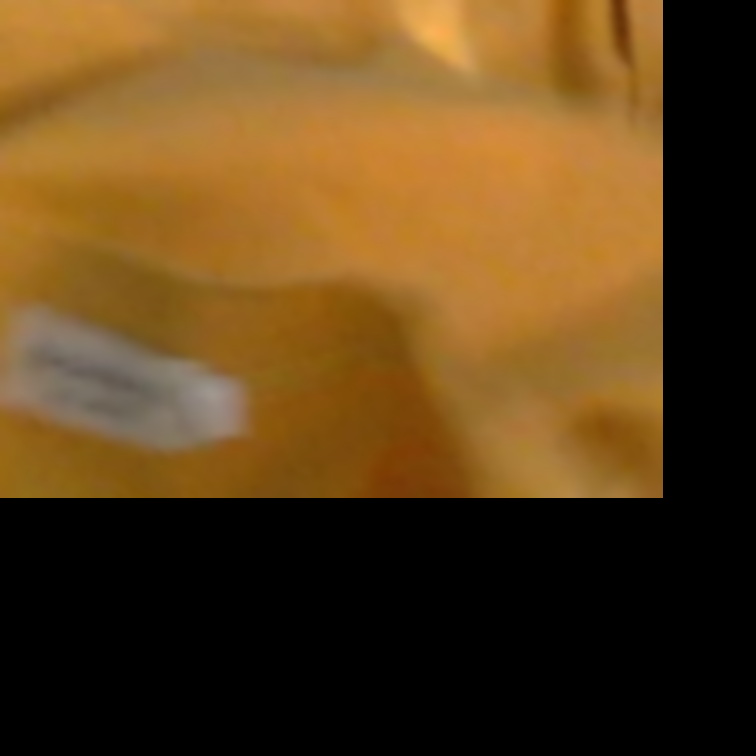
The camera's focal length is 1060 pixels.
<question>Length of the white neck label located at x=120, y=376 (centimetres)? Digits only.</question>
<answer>4.8</answer>
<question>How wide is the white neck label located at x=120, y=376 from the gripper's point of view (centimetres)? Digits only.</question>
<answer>1.9</answer>
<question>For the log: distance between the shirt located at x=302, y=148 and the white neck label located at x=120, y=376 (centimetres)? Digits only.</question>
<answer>5.7</answer>
